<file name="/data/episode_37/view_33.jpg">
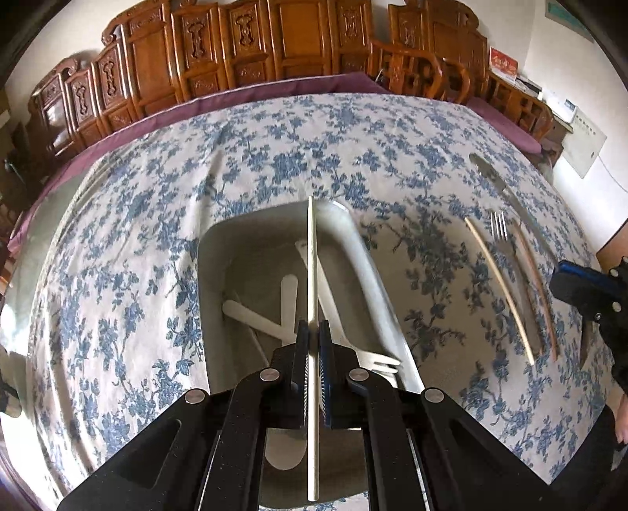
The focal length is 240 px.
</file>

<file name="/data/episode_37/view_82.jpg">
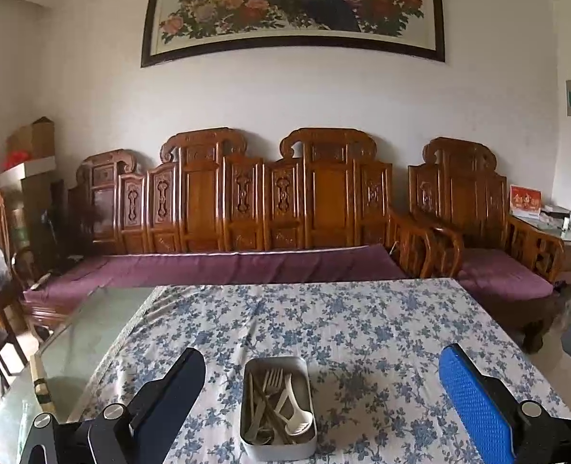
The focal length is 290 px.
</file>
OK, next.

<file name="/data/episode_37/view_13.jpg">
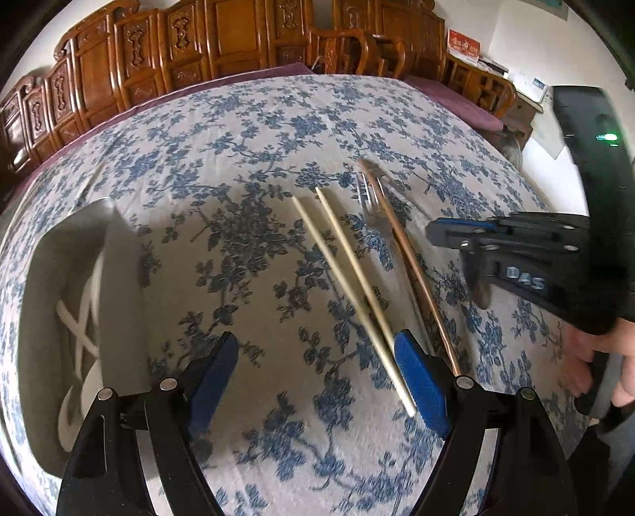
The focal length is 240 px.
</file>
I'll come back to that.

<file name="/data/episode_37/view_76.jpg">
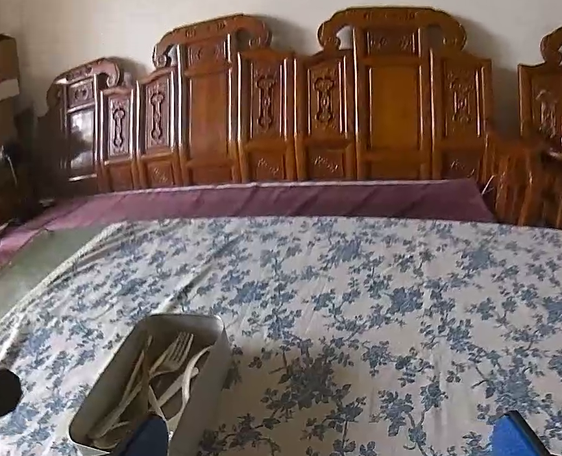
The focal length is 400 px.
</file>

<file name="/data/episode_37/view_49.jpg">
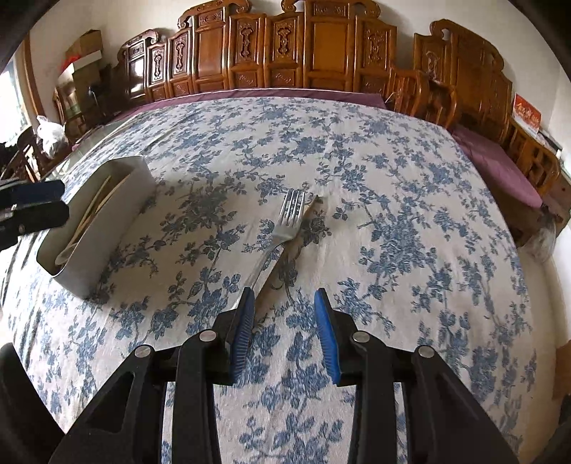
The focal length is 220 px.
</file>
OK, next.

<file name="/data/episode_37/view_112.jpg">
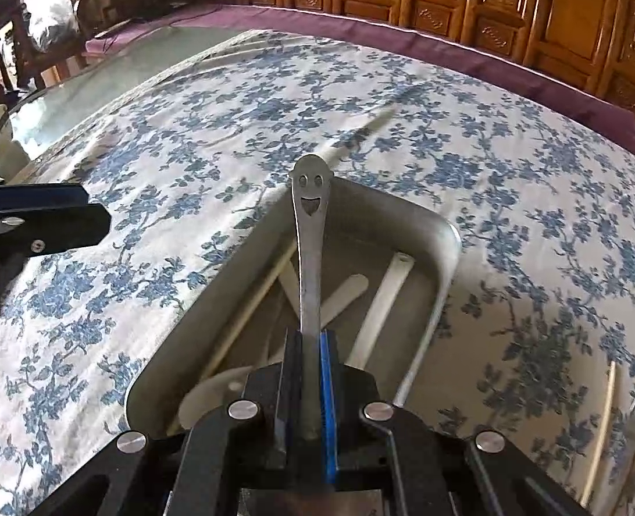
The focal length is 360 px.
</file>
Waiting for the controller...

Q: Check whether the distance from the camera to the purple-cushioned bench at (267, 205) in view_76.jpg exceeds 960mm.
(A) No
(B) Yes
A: (B) Yes
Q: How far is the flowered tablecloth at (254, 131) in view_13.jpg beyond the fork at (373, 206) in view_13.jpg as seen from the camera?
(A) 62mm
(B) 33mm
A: (A) 62mm
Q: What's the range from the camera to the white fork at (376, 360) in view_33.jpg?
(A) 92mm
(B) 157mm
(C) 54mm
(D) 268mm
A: (B) 157mm
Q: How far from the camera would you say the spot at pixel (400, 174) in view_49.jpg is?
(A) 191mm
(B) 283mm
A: (B) 283mm
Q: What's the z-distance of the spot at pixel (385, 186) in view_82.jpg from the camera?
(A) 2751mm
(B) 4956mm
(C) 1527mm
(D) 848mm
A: (C) 1527mm
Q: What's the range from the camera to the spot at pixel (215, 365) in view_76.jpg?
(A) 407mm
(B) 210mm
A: (A) 407mm
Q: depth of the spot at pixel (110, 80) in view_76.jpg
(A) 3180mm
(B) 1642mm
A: (B) 1642mm
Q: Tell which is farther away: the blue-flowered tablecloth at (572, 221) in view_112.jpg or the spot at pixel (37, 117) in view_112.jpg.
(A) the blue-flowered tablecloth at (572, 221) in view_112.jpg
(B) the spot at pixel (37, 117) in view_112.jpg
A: (B) the spot at pixel (37, 117) in view_112.jpg
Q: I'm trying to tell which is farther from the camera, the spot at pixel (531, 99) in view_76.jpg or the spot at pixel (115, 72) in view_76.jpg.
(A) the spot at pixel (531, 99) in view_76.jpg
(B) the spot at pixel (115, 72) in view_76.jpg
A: (B) the spot at pixel (115, 72) in view_76.jpg
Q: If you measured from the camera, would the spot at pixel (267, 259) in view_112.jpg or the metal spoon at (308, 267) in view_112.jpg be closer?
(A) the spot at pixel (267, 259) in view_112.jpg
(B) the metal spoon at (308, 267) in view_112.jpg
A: (B) the metal spoon at (308, 267) in view_112.jpg
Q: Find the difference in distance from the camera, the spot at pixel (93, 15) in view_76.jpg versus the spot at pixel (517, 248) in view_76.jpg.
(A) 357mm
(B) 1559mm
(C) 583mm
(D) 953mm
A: (D) 953mm
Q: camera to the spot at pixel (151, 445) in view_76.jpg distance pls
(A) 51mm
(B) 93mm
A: (B) 93mm
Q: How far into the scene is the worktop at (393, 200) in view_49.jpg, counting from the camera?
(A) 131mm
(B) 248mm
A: (B) 248mm
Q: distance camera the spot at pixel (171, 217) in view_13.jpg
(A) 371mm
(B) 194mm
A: (B) 194mm
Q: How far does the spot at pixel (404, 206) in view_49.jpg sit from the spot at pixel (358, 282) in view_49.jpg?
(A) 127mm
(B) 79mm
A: (A) 127mm
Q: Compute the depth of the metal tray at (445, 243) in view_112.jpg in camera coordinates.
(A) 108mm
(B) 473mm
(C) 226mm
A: (C) 226mm
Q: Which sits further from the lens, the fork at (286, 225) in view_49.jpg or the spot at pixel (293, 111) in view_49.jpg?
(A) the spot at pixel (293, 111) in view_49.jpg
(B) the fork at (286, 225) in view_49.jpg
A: (A) the spot at pixel (293, 111) in view_49.jpg
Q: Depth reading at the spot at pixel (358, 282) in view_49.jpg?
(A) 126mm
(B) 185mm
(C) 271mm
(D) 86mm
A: (B) 185mm
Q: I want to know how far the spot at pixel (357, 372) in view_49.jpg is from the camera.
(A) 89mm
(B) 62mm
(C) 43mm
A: (B) 62mm
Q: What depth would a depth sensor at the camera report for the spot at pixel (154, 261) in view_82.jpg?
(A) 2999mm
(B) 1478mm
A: (B) 1478mm
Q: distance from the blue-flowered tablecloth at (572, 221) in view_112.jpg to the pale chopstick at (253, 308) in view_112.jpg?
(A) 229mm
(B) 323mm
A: (B) 323mm
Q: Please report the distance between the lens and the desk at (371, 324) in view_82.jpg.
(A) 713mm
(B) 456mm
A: (A) 713mm
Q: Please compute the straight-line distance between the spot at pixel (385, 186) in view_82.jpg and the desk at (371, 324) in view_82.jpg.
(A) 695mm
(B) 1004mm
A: (B) 1004mm
